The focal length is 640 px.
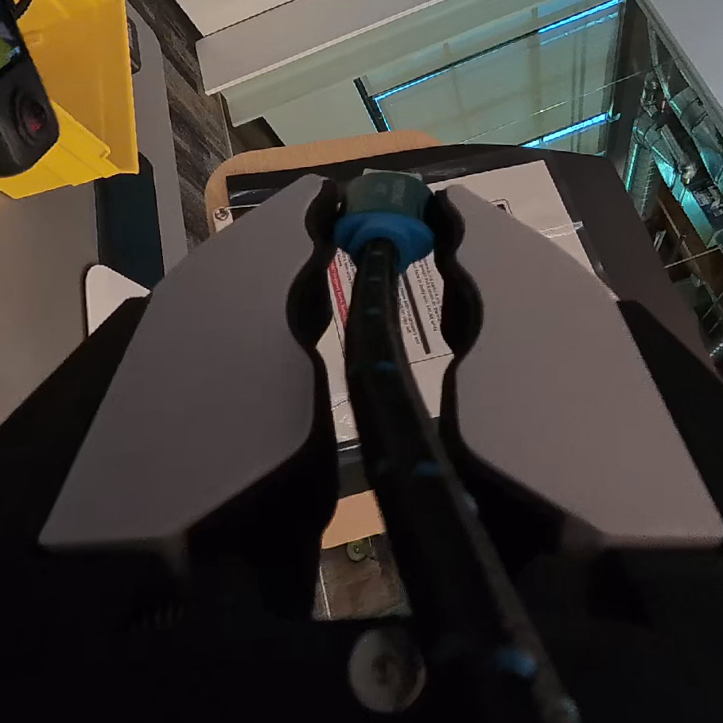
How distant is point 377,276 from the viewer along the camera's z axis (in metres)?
0.102

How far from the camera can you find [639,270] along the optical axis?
2.076 ft

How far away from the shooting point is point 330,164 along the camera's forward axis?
57.3 cm

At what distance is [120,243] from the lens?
646 millimetres

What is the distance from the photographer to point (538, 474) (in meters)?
0.073

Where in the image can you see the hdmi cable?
(380,336)

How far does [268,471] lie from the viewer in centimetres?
7.5

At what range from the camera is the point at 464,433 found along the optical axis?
0.077 meters

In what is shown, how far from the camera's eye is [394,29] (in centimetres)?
347.4
